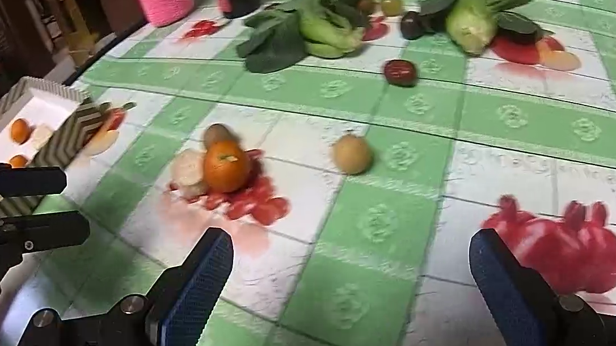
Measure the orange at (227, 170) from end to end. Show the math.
Actual size ≈ 3.1 cm
Endpoints: (227, 140), (227, 192)
Size in pixels = 192 − 140 = 52 px
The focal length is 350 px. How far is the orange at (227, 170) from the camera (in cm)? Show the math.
Distance from the camera = focal length × actual size / size in pixels = 350 × 3.1 / 52 = 20.9 cm
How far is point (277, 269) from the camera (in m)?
0.169
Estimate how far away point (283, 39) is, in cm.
30.1
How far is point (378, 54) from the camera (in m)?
0.303
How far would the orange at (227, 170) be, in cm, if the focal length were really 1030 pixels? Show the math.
Distance from the camera = focal length × actual size / size in pixels = 1030 × 3.1 / 52 = 61.4 cm
